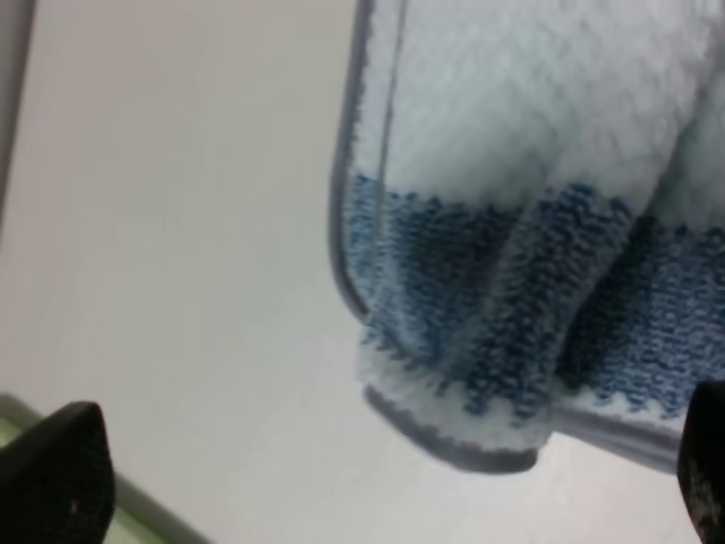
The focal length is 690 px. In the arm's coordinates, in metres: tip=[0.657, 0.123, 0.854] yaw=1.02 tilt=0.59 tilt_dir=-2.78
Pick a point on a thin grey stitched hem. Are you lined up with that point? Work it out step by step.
Thin grey stitched hem: pixel (467, 458)
Going straight down, the gripper lands at: (435, 414)
Error right in the picture ≈ 0.007 m
Error up in the picture ≈ -0.007 m
Picture right, in the arm's axes = (cos(yaw), sin(yaw)) = (cos(1.02), sin(1.02)) = (0.523, 0.852)
Picture up, in the arm's axes = (-sin(yaw), cos(yaw)) = (-0.852, 0.523)
Move = error right × picture right + error up × picture up = 0.007 × (0.523, 0.852) + (-0.007) × (-0.852, 0.523) = (0.010, 0.002) m
Goal = tip + move = (0.657, 0.123) + (0.010, 0.002) = (0.667, 0.125) m
Length of the move = √(0.010² + 0.002²) = 0.010 m
Lined up (within 0.02 m)? 0.010 < 0.02, so yes
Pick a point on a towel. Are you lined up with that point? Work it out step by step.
Towel: pixel (535, 197)
Going straight down, the gripper lands at: (435, 414)
Error right in the picture ≈ 0.015 m
Error up in the picture ≈ 0.046 m
Picture right, in the arm's axes = (cos(yaw), sin(yaw)) = (cos(1.02), sin(1.02)) = (0.523, 0.852)
Picture up, in the arm's axes = (-sin(yaw), cos(yaw)) = (-0.852, 0.523)
Move = error right × picture right + error up × picture up = 0.015 × (0.523, 0.852) + 0.046 × (-0.852, 0.523) = (-0.031, 0.037) m
Goal = tip + move = (0.657, 0.123) + (-0.031, 0.037) = (0.626, 0.160) m
Length of the move = √((-0.031)² + 0.037²) = 0.048 m
Lined up (within 0.02 m)? 0.048 ≥ 0.02, so no
